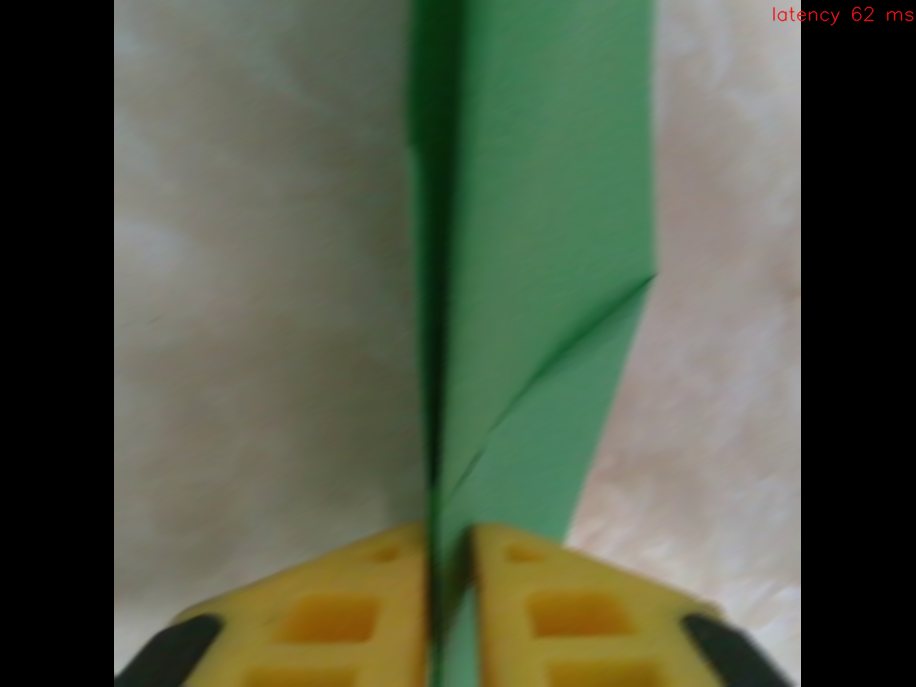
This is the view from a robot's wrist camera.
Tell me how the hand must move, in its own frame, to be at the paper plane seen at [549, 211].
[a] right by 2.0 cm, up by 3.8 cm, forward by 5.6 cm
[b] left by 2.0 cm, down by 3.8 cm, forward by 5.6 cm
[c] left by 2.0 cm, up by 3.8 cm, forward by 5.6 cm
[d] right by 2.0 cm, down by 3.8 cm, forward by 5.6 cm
[a]
